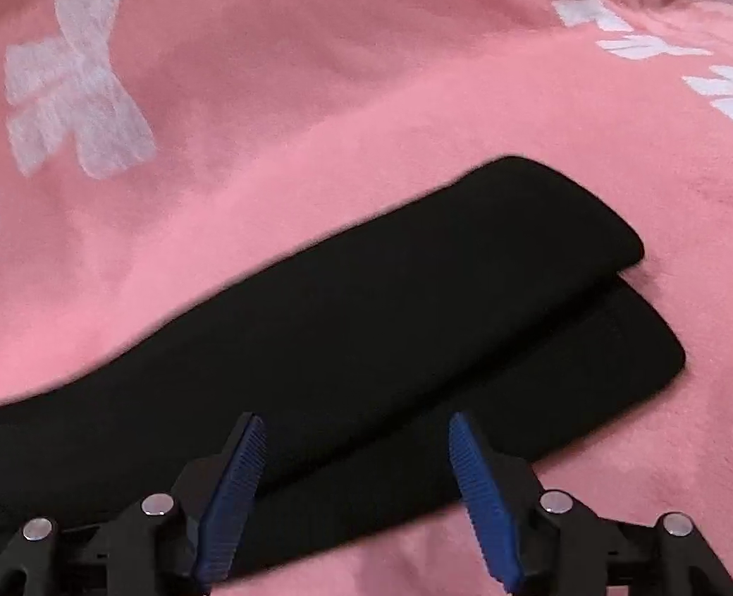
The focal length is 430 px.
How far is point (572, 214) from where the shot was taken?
0.17 metres

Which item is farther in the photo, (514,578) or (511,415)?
(511,415)

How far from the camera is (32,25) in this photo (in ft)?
1.14

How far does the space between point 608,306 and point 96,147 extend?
515 millimetres

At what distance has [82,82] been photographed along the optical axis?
1.260ft

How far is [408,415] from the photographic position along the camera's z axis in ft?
0.51

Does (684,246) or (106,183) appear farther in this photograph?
(106,183)

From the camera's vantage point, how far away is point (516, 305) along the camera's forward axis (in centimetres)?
15.7

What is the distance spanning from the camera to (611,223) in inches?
6.11

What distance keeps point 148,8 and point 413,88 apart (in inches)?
12.47

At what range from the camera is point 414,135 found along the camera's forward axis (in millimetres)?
314

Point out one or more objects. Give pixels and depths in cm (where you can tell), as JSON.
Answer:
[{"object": "black pants", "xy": [330, 342]}, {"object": "pink blanket", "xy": [330, 60], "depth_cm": 39.8}]

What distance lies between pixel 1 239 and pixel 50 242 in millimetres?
97

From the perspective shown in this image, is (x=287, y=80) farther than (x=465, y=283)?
Yes

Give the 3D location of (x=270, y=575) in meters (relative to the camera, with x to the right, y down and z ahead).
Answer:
(-0.037, 0.110, 0.144)

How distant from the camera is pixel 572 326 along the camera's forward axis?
146 millimetres

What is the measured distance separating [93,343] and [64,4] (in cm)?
42.7

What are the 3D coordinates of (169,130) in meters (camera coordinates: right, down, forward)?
(-0.212, -0.183, 0.412)
